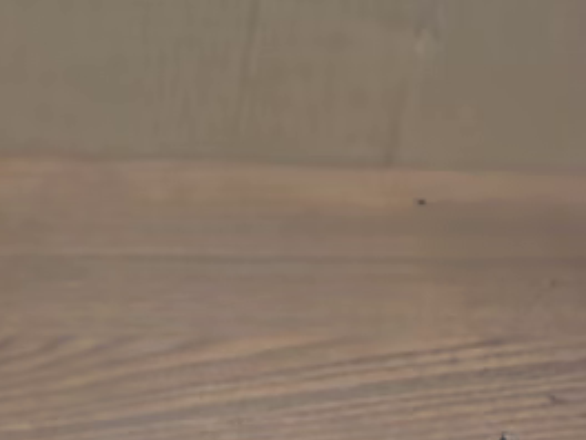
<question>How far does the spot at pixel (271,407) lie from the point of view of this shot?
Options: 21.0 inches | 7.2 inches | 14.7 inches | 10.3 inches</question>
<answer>14.7 inches</answer>
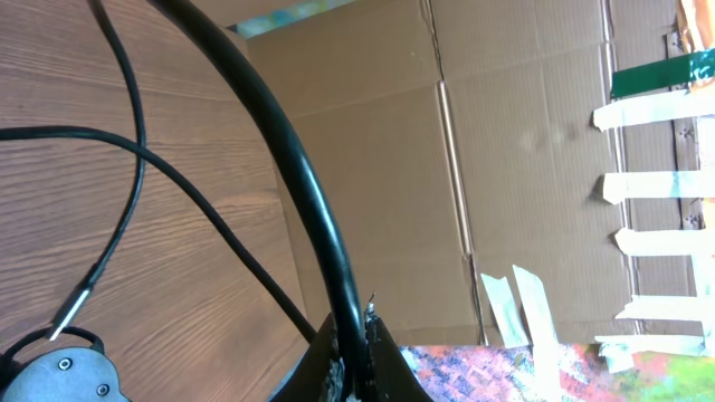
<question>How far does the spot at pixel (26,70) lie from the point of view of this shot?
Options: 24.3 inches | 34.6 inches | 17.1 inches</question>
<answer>17.1 inches</answer>
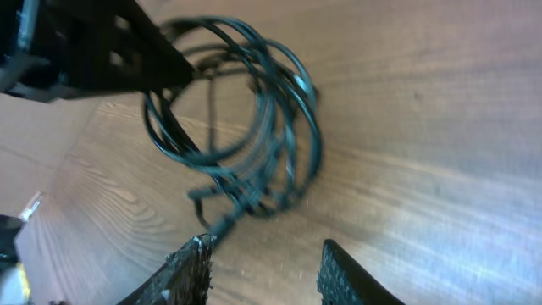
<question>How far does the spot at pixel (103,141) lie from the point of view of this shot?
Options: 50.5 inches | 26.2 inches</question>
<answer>26.2 inches</answer>
